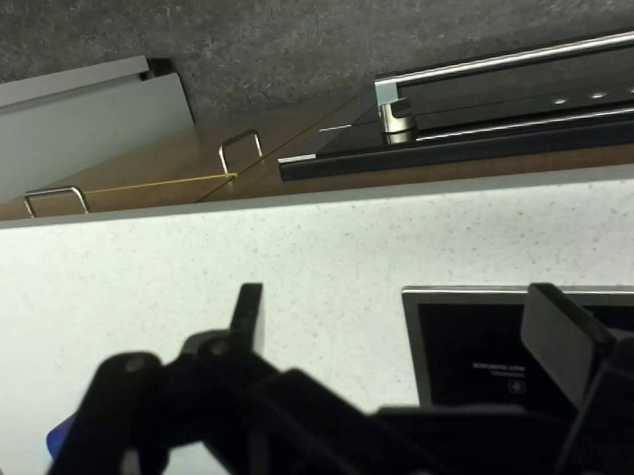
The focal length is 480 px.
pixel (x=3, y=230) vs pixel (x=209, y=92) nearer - pixel (x=3, y=230)
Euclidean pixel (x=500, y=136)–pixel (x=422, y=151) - 2.6 inches
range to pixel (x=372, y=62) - 46.2 inches
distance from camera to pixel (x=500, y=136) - 16.7 inches
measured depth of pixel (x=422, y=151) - 17.6 inches
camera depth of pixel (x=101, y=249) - 17.5 inches
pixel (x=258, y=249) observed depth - 15.2 inches
